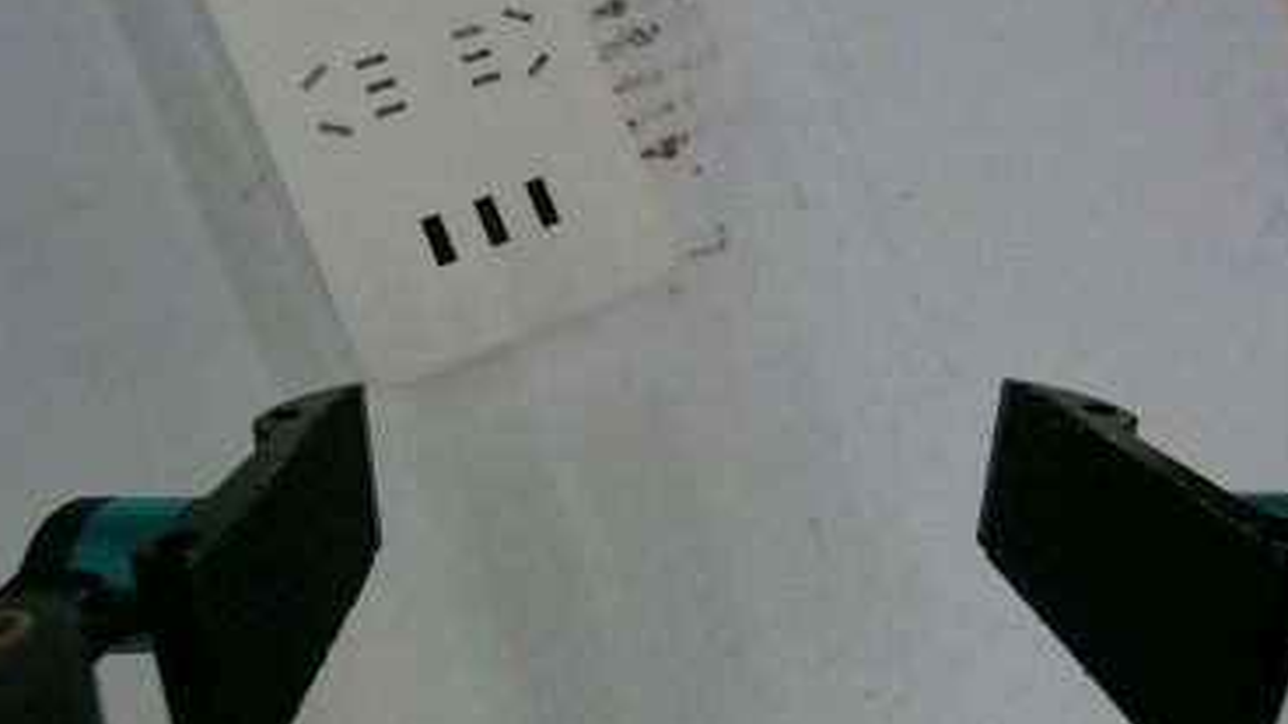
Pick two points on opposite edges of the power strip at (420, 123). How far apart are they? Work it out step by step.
Physical size ≈ 8.4 cm
Endpoints: (285, 180), (595, 50)
Size in pixels = √((595 − 285)² + (180 − 50)²) = 336 px
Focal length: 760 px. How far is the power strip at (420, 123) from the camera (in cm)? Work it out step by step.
Depth = focal length × physical size / size in pixels = 760 × 8.4 / 336 = 19.0 cm
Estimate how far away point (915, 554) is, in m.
0.24
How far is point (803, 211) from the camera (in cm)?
24.0
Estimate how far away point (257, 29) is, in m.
0.18
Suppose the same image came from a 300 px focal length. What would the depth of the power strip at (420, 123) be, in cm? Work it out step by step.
Depth = focal length × physical size / size in pixels = 300 × 8.4 / 336 = 7.5 cm
